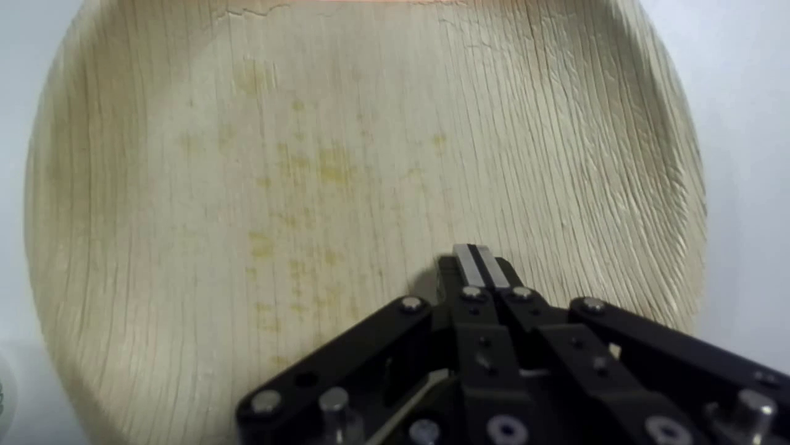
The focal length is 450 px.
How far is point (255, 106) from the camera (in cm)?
18.4
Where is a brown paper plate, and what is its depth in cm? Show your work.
Location: (281, 144)
Edge pixels: (26, 222), (703, 222)
Apparent size = 703 - 26 = 677 px
Actual size: about 25.0 cm
Depth = focal length * actual size / apparent size = 450 * 25.0 / 677 = 16.6 cm
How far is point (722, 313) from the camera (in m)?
0.187
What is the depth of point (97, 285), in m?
0.174
